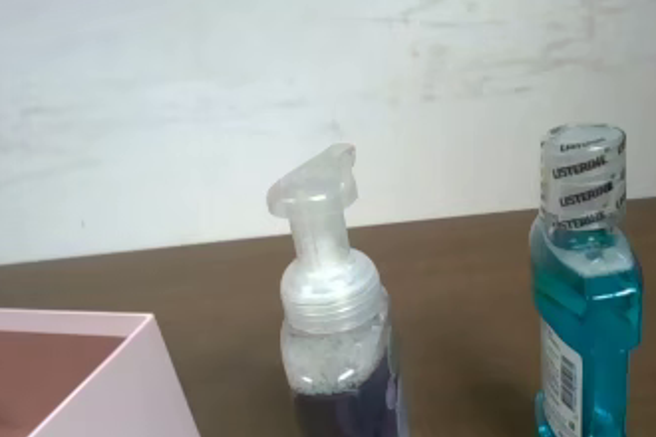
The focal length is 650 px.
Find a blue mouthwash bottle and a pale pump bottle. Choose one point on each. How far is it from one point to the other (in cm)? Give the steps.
Blue mouthwash bottle: pixel (589, 285), depth ≈ 23.3 cm
Pale pump bottle: pixel (336, 328), depth ≈ 25.2 cm
Gap in the image plane ≈ 9.5 cm
Depth gap = 25.2 − 23.3 = 1.9 cm
Total distance = √(gap in the image plane² + depth gap²) = √(9.5² + 1.9²) = 9.7 cm
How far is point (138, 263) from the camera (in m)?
0.619
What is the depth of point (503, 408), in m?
0.375
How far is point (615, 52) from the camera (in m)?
0.543
